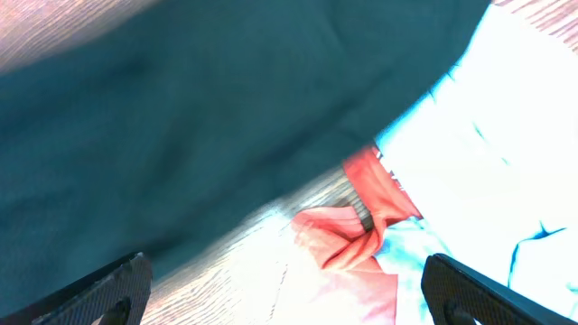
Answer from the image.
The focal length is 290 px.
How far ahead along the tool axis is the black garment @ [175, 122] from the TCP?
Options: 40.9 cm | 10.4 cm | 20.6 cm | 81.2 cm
20.6 cm
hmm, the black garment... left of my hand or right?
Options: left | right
left
